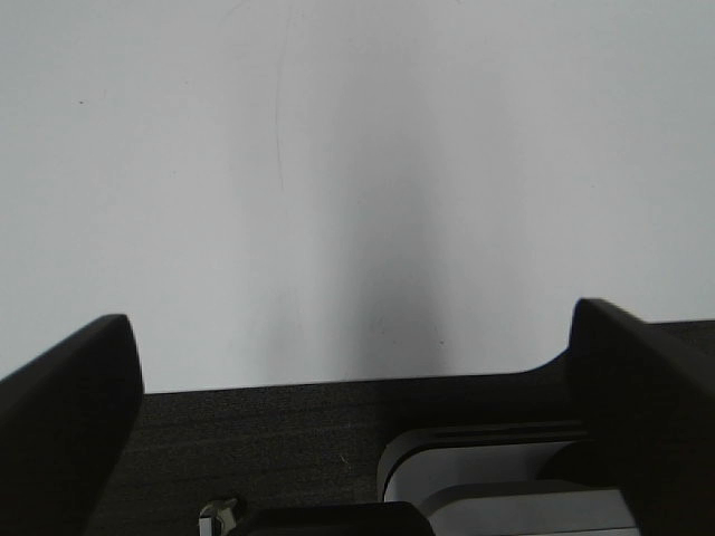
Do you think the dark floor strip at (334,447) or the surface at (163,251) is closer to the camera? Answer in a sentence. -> In the comparison between the dark floor strip at (334,447) and the surface at (163,251), the closer to the camera is the surface at (163,251).
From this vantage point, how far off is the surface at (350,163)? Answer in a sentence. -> In this image, the depth of the surface at (350,163) is roughly 13.0 inches.
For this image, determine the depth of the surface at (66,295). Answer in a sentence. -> Measured from the camera, the surface at (66,295) is 12.3 inches away.
